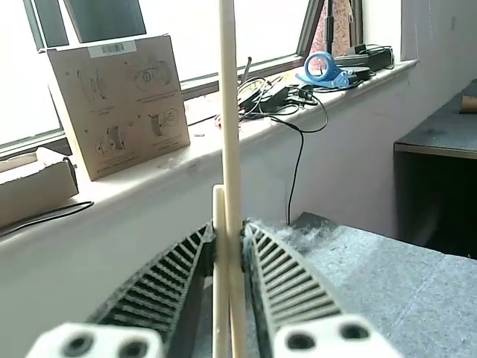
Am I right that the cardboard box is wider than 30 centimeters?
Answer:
No
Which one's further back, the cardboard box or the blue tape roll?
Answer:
The blue tape roll
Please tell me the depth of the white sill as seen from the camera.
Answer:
47.3 centimeters
